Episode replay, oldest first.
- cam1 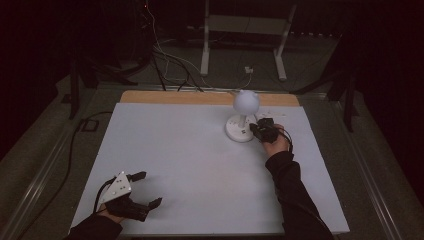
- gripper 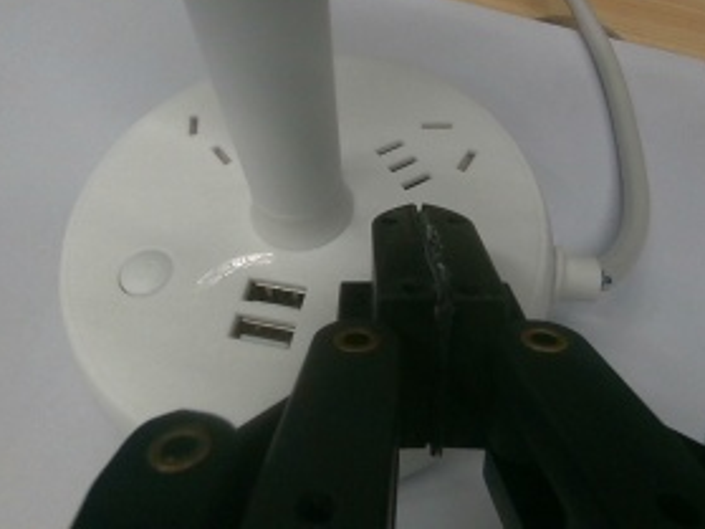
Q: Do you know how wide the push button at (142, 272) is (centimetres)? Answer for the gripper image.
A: about 1.2 cm
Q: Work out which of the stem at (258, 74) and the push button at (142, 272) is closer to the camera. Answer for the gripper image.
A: the stem
